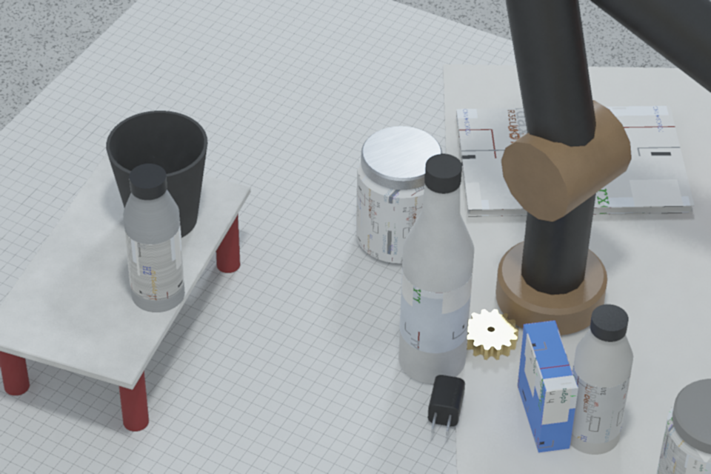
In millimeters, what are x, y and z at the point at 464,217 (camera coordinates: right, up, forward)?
(105, 19, 1800)

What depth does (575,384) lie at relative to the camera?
154.2 cm

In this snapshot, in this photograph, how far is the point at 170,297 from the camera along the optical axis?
1.588 m

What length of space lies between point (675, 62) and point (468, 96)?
433mm

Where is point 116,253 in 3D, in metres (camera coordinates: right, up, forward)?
(-0.210, -0.015, 1.646)

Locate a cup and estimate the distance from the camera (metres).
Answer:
[164, 149], 1.667 metres

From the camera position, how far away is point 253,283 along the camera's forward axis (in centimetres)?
173.7

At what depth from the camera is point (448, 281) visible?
5.114 ft

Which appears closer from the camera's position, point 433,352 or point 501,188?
point 433,352

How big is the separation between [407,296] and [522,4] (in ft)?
0.880

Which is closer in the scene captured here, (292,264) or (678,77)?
(292,264)

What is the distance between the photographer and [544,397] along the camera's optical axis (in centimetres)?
154.3

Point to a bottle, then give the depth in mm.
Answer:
(153, 241), 1536 mm

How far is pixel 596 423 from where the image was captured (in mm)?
1563

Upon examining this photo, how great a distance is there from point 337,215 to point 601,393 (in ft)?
1.233

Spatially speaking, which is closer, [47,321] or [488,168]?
[47,321]

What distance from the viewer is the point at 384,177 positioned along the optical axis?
1683 millimetres

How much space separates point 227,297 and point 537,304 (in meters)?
0.286

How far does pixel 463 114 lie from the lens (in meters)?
1.894
